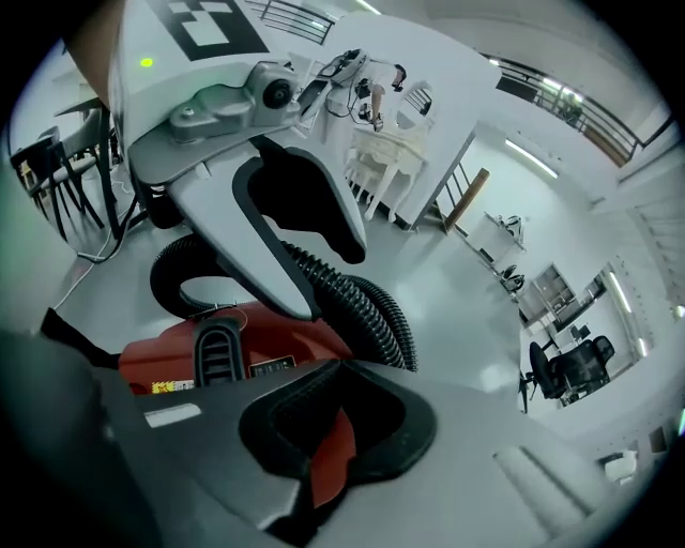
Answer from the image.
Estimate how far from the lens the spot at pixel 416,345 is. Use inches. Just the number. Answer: 28.9
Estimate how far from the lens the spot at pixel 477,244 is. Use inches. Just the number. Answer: 114.2
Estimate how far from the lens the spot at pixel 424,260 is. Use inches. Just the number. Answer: 56.7
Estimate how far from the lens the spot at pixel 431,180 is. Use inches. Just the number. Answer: 54.0
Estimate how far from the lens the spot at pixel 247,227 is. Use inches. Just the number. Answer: 3.2
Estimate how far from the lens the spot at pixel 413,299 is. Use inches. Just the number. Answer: 38.4
